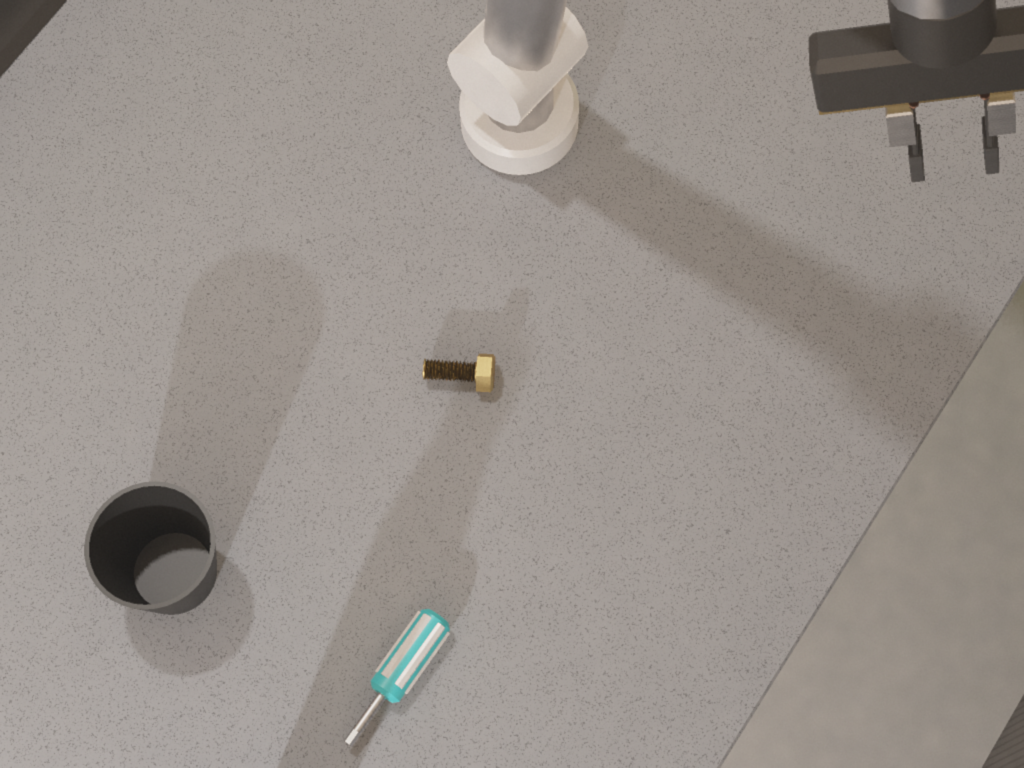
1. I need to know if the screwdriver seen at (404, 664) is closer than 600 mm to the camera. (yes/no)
no
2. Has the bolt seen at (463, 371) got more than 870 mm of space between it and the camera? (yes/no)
yes
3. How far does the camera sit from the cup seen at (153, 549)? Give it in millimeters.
~1176 mm
